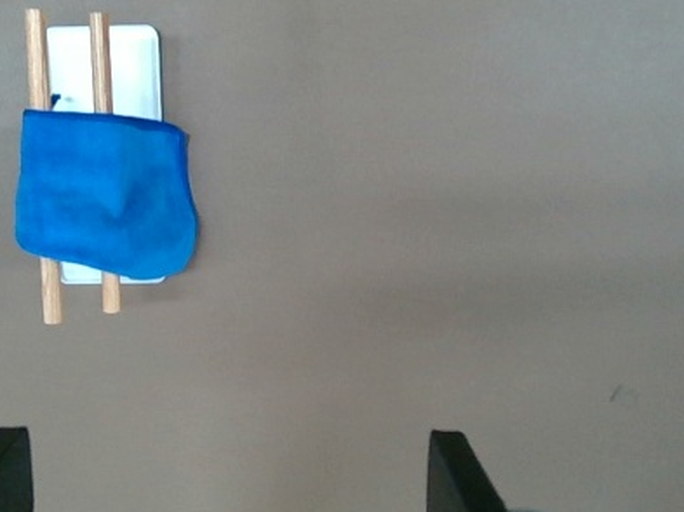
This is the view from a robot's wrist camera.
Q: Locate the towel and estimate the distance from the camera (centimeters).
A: [105, 197], 53.8 cm
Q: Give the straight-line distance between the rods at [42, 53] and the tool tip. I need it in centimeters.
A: 41.6
